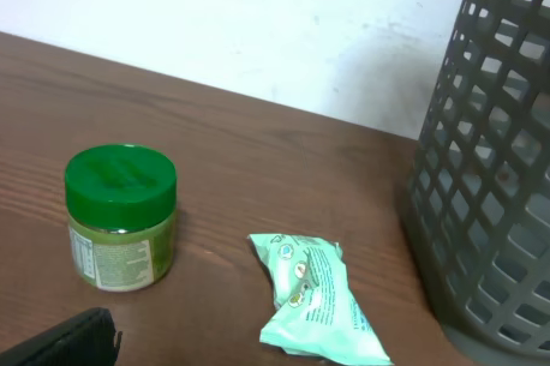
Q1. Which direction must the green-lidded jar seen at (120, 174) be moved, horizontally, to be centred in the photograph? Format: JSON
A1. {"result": "right"}

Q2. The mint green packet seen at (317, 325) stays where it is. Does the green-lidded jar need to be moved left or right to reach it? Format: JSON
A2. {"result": "right"}

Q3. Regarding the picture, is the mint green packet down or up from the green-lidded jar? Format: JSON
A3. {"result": "down"}

